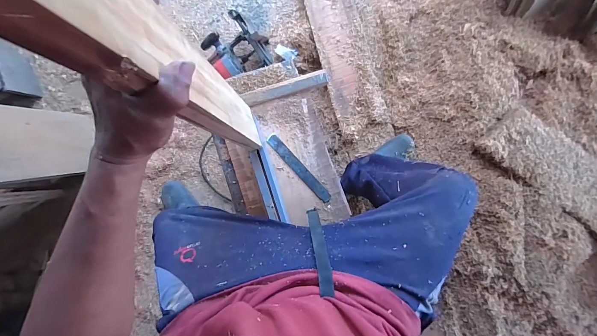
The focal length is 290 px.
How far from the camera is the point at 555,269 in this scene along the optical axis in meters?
0.874

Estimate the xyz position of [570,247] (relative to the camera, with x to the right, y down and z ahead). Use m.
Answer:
(0.786, 0.229, 0.848)

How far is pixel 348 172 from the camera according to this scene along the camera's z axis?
989 mm

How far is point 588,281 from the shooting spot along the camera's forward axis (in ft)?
2.974

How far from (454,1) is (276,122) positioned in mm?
864

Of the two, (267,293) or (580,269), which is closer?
(267,293)

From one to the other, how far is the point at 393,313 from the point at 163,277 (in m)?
0.439

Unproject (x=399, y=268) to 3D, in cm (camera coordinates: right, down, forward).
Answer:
(17.5, 17.5, 51.2)

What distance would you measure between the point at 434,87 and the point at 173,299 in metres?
0.970

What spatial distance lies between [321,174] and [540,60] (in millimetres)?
829

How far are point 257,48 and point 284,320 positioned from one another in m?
0.946

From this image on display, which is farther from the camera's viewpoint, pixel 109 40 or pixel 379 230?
pixel 379 230

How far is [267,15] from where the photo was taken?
4.075ft

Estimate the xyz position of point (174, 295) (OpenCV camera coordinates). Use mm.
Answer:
(-229, 236, 542)

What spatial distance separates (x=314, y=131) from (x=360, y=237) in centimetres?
28.8

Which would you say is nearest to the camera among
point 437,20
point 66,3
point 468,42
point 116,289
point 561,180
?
point 66,3

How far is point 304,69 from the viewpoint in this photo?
121.5cm

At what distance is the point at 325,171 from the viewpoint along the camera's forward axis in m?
0.716

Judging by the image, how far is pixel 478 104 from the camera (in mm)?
910

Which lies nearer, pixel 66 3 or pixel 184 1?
pixel 66 3

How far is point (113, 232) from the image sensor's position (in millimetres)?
270

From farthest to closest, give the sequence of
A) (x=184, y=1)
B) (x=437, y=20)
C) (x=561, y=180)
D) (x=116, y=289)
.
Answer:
(x=184, y=1) → (x=437, y=20) → (x=561, y=180) → (x=116, y=289)

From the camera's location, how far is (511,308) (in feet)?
3.046
